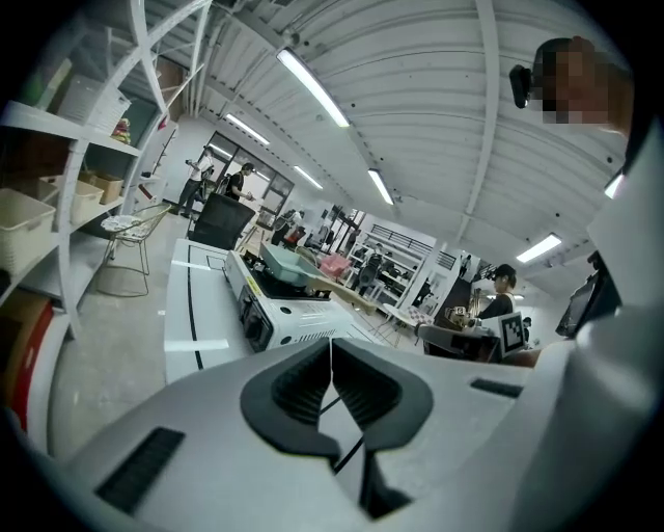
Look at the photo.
distant one of point (317,133), point (404,150)	Point (317,133).
stove in frame	Yes.
point-to-point distance point (446,342)–point (392,200)	3.69 m.
